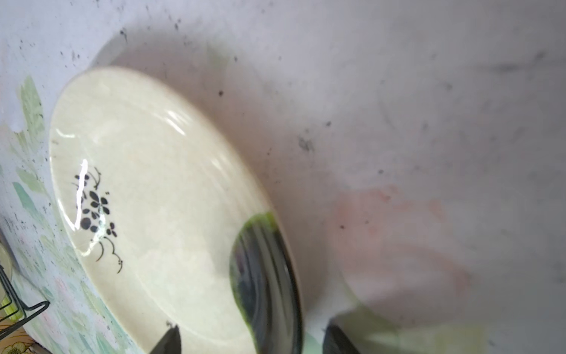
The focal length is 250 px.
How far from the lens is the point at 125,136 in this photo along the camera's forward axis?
0.332 ft

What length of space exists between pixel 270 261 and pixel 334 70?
0.180ft

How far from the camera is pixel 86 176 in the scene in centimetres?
12.4

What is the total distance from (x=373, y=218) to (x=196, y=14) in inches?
3.15

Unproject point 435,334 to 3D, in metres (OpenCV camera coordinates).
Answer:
(0.044, 0.043, 0.077)

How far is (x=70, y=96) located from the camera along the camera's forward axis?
0.094 meters

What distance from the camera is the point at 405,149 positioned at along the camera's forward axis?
2.64 inches

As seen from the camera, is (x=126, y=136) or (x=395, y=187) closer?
(x=395, y=187)

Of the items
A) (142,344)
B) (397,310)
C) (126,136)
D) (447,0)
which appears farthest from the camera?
(142,344)

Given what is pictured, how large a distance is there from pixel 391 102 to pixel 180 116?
59mm

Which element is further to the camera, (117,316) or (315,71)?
(117,316)

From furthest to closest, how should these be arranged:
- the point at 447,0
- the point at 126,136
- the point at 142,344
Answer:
the point at 142,344 → the point at 126,136 → the point at 447,0

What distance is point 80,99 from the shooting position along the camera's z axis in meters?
0.093

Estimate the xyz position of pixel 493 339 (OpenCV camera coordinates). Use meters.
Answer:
(0.054, 0.040, 0.070)

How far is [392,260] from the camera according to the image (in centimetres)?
7.6

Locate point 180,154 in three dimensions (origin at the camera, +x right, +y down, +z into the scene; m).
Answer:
(-0.040, -0.008, 0.094)

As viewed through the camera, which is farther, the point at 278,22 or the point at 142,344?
the point at 142,344

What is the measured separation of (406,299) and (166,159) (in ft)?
0.314

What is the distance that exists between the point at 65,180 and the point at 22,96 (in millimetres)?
82

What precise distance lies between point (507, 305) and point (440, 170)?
0.035m

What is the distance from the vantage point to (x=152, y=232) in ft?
0.401

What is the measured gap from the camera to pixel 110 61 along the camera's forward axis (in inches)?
4.14

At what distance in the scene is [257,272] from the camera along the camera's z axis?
9.0 centimetres
